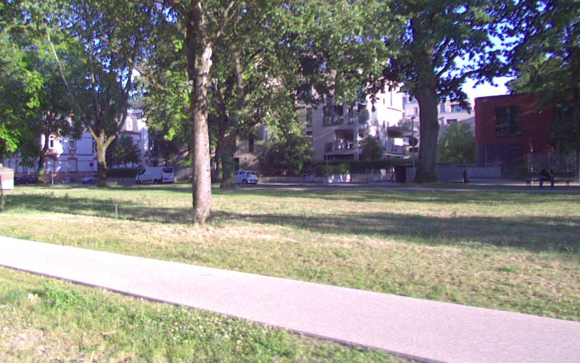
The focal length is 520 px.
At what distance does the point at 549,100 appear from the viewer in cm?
4714

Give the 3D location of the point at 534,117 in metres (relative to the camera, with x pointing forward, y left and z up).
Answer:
(54.65, -23.43, 6.10)

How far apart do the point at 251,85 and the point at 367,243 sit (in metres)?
4.88

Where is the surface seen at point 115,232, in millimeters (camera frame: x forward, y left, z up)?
(10334, 3594, -1014)

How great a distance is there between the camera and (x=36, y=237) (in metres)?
10.3

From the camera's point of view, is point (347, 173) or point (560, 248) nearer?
point (560, 248)

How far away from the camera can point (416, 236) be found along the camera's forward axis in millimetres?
9138

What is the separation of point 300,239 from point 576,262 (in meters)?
3.72

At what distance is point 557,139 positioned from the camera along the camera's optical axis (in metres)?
54.3

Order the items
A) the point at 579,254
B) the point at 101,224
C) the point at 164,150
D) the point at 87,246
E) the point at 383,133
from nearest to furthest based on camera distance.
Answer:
the point at 579,254 < the point at 87,246 < the point at 101,224 < the point at 164,150 < the point at 383,133

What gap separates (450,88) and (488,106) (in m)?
28.4

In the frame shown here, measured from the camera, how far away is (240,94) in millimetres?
12402

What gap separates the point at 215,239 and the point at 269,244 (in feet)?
4.09

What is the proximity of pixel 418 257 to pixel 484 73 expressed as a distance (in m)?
27.3

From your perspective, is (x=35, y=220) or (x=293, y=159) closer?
(x=35, y=220)

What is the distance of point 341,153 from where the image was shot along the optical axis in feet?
205

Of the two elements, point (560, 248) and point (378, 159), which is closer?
point (560, 248)

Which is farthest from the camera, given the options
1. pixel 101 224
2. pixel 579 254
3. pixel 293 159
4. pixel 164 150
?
pixel 164 150

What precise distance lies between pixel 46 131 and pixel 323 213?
51180mm

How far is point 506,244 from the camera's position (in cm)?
820

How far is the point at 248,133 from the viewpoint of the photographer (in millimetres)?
14264

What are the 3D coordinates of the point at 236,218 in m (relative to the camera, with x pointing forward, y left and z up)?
(12.62, 1.32, -0.87)

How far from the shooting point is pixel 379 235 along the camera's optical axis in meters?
9.07
